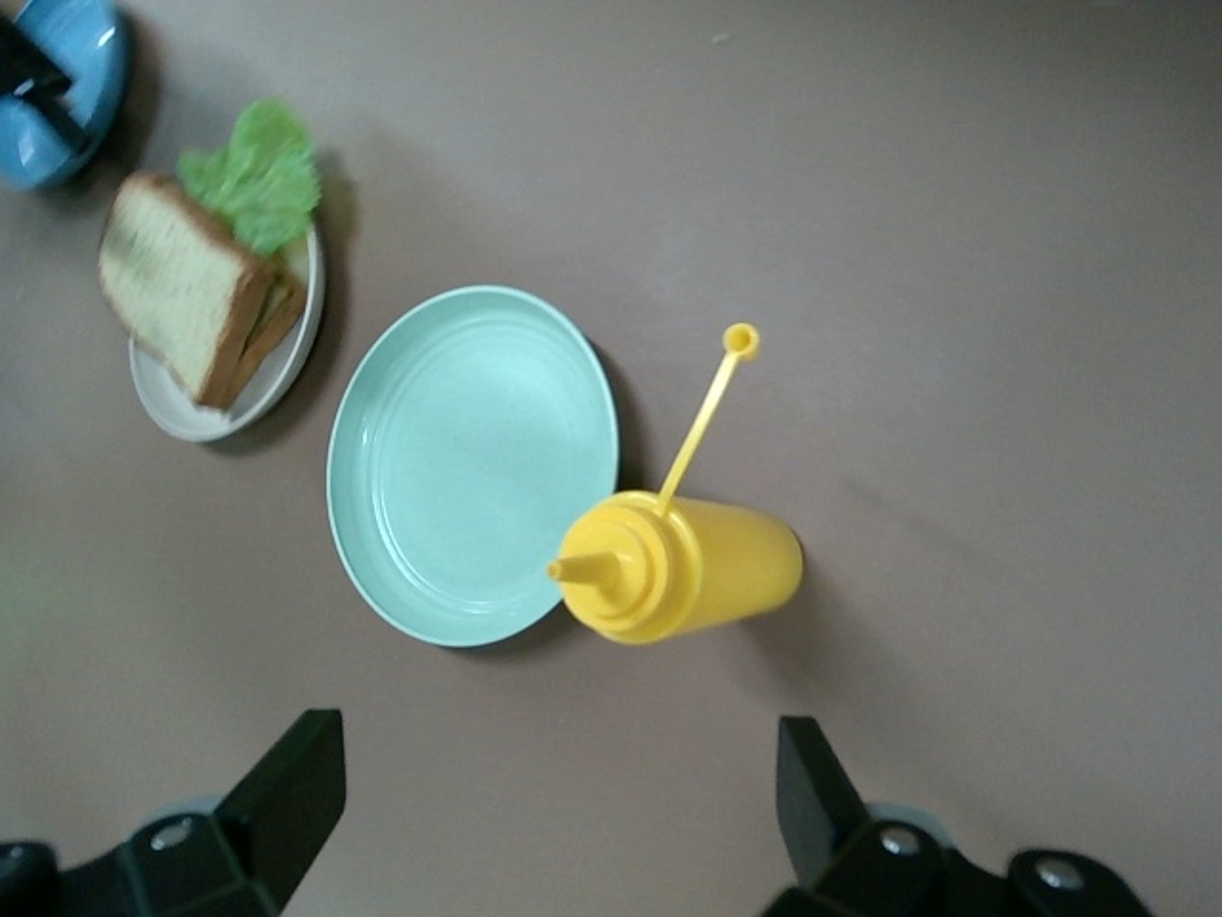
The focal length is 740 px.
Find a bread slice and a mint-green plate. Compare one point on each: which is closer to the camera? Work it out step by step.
Bread slice: pixel (210, 306), depth ≈ 49.1 cm
Mint-green plate: pixel (478, 434), depth ≈ 42.8 cm
Depths: 42.8 < 49.1
Closer: mint-green plate
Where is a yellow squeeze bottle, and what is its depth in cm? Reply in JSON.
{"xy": [652, 568], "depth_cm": 21.5}
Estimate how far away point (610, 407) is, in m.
0.364
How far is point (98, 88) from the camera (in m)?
0.642
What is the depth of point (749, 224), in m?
0.374
